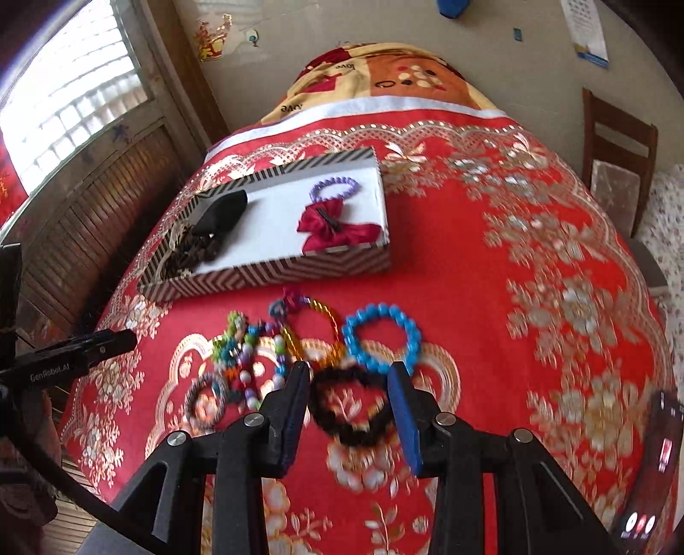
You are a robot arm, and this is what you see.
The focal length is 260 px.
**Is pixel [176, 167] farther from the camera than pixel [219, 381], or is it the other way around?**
Pixel [176, 167].

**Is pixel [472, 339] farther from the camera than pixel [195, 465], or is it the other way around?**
Pixel [472, 339].

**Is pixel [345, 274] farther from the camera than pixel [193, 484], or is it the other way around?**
Pixel [345, 274].

